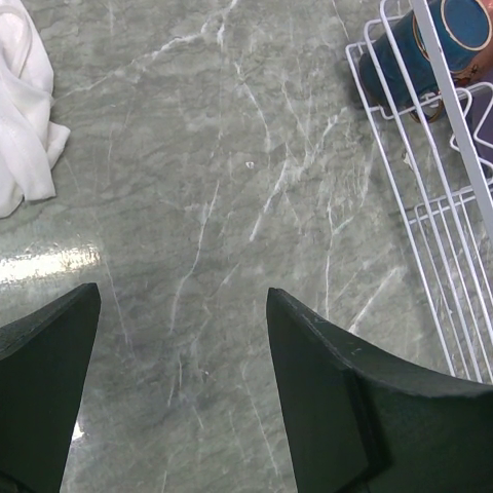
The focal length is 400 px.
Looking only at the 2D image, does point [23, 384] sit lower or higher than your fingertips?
lower
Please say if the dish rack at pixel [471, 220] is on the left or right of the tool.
right
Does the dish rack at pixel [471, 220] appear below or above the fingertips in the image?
above
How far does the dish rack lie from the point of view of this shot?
42.4 centimeters
